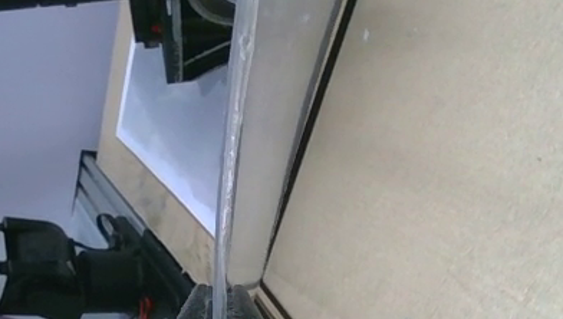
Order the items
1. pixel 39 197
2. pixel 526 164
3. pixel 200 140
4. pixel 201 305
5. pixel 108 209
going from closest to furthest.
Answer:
pixel 201 305, pixel 526 164, pixel 200 140, pixel 108 209, pixel 39 197

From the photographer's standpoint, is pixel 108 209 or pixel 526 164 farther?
pixel 108 209

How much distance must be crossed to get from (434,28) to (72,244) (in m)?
0.403

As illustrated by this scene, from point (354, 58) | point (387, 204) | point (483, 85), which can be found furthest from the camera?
point (354, 58)

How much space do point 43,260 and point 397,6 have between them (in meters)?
0.367

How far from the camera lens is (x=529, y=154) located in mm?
276

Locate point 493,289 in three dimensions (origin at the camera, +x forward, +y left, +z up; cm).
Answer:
(28.2, -9.4, -5.9)

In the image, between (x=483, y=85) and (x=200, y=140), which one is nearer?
(x=483, y=85)

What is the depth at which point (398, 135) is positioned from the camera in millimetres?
344

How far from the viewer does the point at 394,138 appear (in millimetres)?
346

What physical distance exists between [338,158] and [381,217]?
0.053 meters

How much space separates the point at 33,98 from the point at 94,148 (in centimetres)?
10.9

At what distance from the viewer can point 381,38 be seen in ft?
1.189

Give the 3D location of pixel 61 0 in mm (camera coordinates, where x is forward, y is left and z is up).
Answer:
(370, 131, 93)

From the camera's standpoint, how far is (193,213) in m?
0.545

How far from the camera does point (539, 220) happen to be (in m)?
0.268

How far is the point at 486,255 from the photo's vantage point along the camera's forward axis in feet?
0.943

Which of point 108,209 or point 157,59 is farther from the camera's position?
point 108,209

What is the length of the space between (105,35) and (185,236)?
0.367 m

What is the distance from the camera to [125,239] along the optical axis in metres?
0.654

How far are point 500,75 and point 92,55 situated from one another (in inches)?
24.73

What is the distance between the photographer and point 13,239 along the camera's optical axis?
53.1cm

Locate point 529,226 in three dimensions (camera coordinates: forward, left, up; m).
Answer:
(0.272, -0.104, -0.029)
